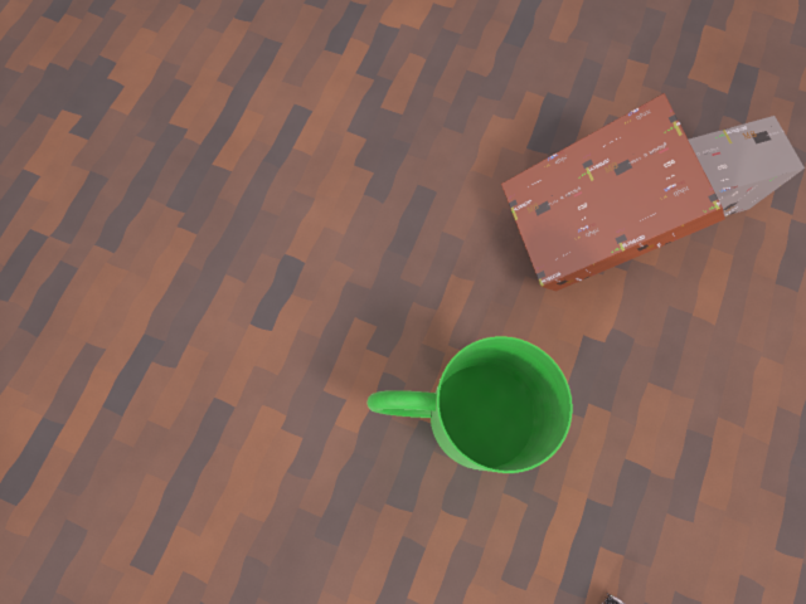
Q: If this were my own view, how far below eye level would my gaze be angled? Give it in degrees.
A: roughly 74°
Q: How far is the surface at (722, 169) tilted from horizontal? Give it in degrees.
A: roughly 0°
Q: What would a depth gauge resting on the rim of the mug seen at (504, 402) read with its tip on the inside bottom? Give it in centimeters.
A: roughly 8.4cm
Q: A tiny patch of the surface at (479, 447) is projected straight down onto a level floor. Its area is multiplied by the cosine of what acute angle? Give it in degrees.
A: roughly 0°
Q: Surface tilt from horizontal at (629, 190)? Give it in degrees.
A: roughly 34°
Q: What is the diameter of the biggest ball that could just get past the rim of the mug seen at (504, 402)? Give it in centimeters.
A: roughly 6.8cm
